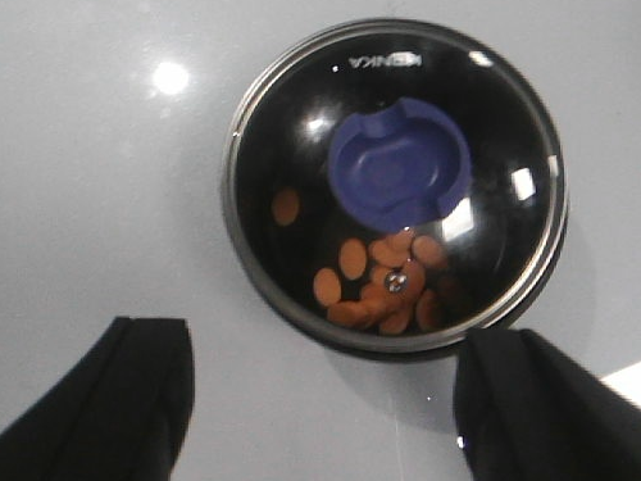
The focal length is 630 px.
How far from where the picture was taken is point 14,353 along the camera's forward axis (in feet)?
1.363

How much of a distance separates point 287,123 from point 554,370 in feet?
0.866

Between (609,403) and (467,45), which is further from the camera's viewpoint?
(467,45)

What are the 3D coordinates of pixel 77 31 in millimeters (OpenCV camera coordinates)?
(-171, -147, 442)

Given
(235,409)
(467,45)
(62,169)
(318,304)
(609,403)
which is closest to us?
(609,403)

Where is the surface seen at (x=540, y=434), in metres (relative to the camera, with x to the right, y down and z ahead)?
(0.031, 0.027, 0.089)

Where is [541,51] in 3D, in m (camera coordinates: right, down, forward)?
(0.147, -0.125, 0.414)

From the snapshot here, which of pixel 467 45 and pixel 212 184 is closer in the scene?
pixel 467 45

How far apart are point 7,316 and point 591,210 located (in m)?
0.384

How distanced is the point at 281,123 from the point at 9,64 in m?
0.231

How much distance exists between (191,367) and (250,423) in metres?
0.299

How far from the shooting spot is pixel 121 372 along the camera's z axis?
0.096 meters

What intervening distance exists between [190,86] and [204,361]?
0.607 ft

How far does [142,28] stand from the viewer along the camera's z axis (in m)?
0.439

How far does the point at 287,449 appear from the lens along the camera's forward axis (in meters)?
0.394

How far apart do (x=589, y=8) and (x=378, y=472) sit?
32.9 cm

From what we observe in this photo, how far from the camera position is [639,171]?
399 millimetres

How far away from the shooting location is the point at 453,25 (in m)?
0.421

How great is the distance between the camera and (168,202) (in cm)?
42.1

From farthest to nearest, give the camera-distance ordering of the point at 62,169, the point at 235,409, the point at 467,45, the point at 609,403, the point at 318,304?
1. the point at 62,169
2. the point at 235,409
3. the point at 318,304
4. the point at 467,45
5. the point at 609,403

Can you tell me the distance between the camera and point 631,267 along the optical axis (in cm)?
39.1

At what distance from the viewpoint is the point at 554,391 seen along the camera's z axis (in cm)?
9.4

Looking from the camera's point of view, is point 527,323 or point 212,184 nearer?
point 527,323
